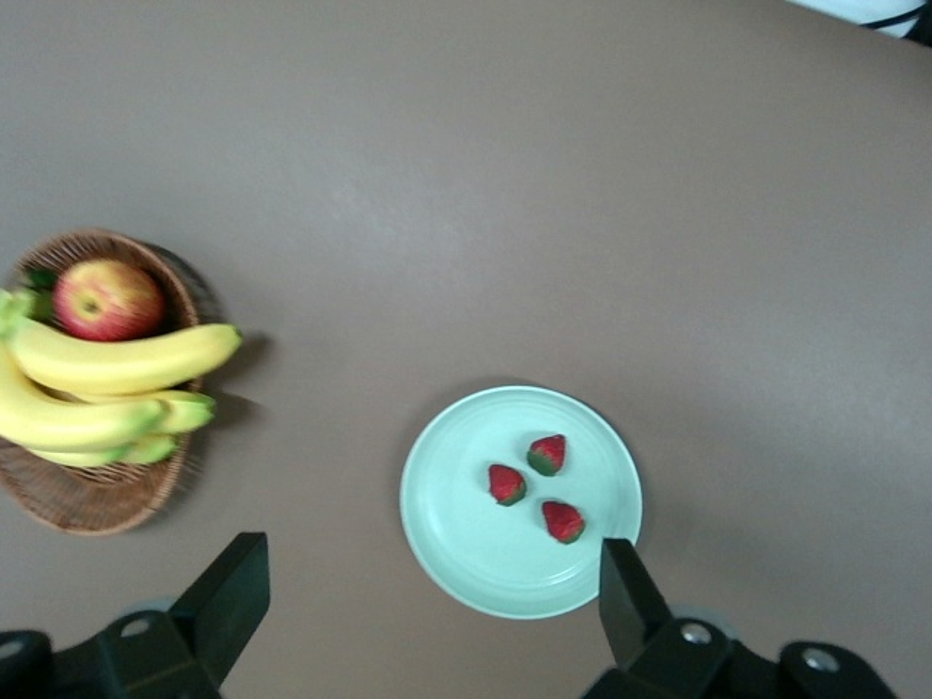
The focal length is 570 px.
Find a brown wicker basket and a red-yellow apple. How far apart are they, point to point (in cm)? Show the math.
Brown wicker basket: pixel (104, 495), depth ~ 53.1 cm
Red-yellow apple: pixel (107, 299), depth ~ 44.9 cm
Difference in the image plane ~ 18.7 cm
Depth difference = 53.1 - 44.9 = 8.2 cm
Total distance = sqrt(difference in the image plane**2 + depth difference**2) = sqrt(18.7**2 + 8.2**2) = 20.4 cm
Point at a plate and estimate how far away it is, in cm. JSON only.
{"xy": [452, 538], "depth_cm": 49.5}
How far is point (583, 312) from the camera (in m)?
0.47
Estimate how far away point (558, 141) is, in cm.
46.2
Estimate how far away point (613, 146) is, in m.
0.46
